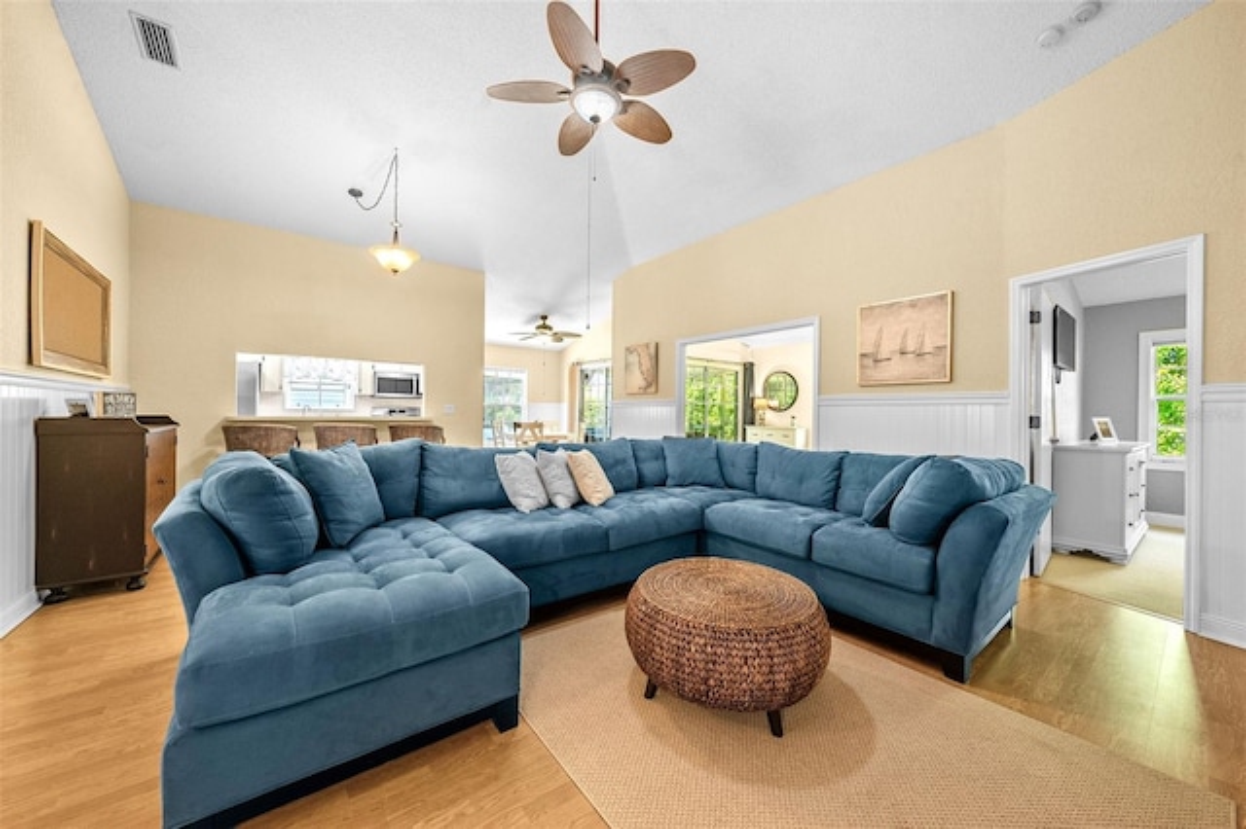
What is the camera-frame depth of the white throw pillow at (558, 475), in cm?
311.3
